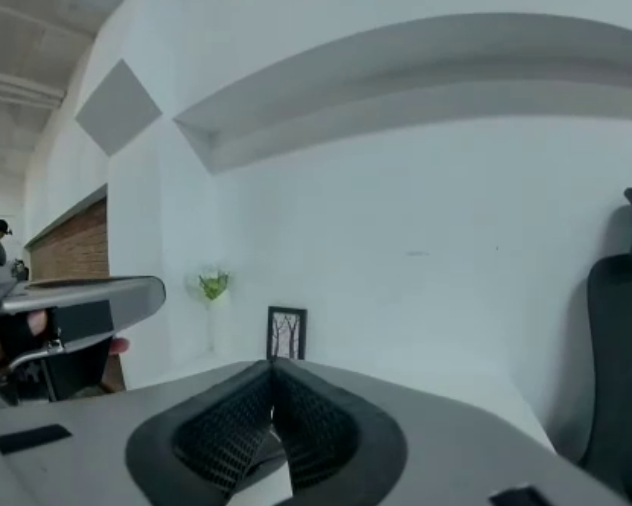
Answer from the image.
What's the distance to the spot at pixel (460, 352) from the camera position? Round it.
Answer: 46 cm
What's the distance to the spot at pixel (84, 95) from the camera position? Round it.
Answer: 45 cm
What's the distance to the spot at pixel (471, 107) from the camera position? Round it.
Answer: 42 cm
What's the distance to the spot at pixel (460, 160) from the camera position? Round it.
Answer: 45 cm
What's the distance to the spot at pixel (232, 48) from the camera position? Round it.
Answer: 43 cm
